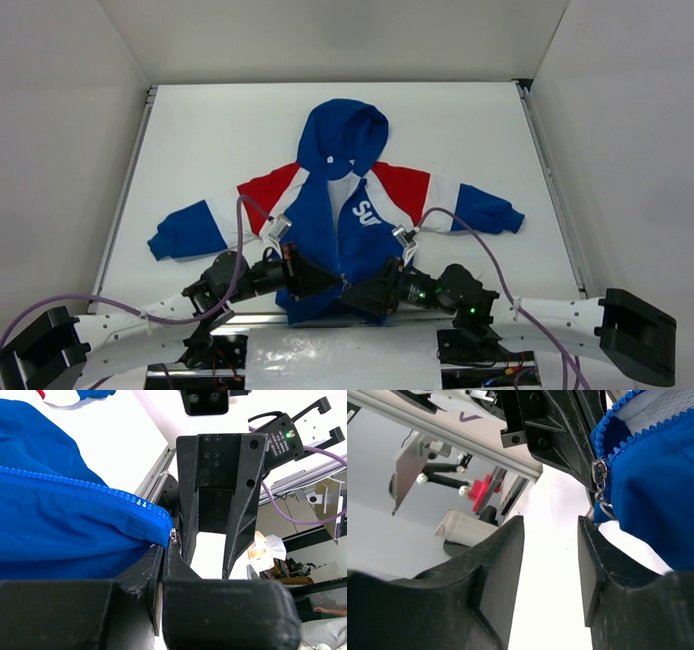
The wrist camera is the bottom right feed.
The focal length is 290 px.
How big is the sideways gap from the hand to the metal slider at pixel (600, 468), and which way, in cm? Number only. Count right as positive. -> 2.3
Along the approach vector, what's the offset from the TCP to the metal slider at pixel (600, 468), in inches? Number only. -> 0.2
